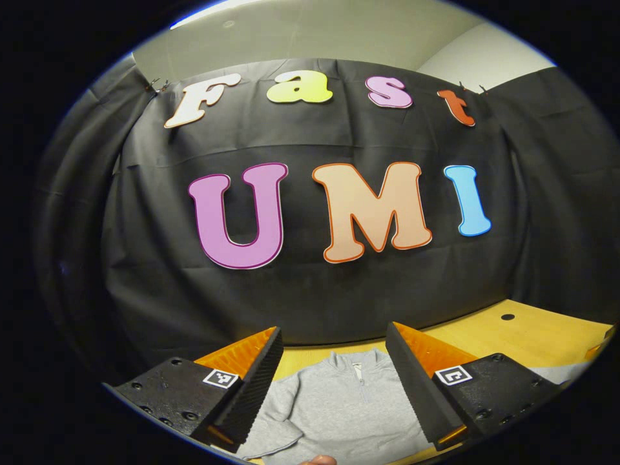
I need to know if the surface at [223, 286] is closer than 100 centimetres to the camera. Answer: Yes
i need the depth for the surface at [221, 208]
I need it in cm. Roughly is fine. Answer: 55
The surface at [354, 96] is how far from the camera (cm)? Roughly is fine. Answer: 59
